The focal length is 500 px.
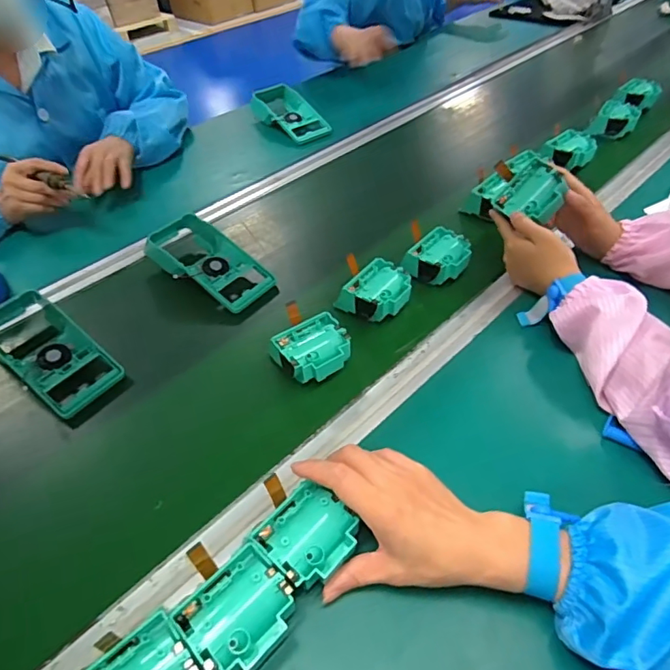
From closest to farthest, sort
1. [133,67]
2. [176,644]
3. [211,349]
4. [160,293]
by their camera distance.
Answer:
[176,644], [211,349], [160,293], [133,67]

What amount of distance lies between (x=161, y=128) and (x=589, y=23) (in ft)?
4.258

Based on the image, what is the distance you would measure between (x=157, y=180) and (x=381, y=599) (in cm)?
77.1

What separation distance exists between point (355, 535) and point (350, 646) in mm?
76

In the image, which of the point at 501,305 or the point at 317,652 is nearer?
the point at 317,652

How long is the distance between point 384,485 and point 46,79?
2.955ft

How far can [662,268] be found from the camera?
0.592m

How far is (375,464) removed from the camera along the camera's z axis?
1.302 ft

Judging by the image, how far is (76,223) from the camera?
2.609 feet

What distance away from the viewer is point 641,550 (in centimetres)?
32.6

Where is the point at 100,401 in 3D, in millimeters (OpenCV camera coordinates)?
(-258, 73, 549)

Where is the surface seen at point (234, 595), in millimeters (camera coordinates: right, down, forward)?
(-72, 187, 357)

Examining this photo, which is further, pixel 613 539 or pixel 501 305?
pixel 501 305

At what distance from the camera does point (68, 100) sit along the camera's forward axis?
88.2cm

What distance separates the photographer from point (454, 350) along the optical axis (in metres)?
0.561

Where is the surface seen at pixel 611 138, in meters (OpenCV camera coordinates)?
(0.510, -0.363, 0.916)

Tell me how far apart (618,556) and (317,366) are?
303mm

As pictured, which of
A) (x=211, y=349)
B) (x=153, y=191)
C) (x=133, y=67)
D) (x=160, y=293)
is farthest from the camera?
(x=133, y=67)

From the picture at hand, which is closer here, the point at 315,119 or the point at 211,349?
the point at 211,349

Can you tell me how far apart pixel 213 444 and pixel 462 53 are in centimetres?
135.2

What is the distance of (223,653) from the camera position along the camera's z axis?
0.331 m

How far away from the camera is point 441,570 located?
0.361m

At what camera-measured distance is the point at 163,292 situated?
2.184ft
